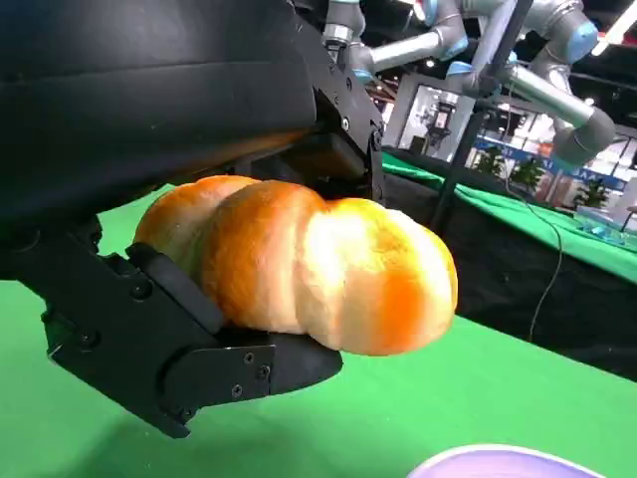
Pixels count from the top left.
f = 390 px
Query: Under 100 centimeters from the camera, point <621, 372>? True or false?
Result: true
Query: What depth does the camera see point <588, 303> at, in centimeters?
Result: I'd say 69.6 centimeters.
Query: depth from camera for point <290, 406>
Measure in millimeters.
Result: 212 millimeters.
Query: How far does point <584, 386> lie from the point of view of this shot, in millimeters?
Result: 337 millimeters, roughly.
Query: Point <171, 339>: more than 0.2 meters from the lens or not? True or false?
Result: false
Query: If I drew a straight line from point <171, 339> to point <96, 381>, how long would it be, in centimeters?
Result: About 1.6 centimeters, straight-line.
